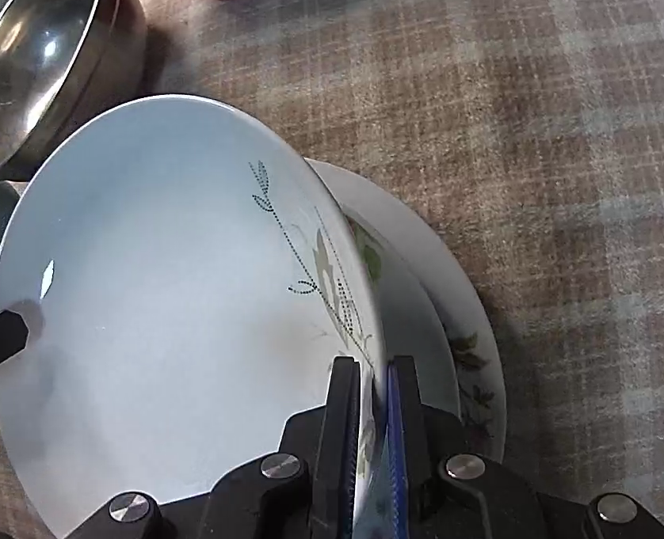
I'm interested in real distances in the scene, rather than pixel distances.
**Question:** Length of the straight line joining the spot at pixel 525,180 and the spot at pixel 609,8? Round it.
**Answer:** About 4 in apart.

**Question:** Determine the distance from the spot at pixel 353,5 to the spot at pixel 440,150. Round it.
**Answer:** ~4 in

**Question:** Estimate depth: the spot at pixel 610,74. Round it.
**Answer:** Roughly 7 in from the viewpoint.

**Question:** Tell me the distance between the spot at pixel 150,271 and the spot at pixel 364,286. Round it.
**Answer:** 4 in or so.

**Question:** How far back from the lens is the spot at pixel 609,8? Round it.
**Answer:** 7 in from the camera.

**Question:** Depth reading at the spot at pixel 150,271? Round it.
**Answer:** It's roughly 7 in from the lens.

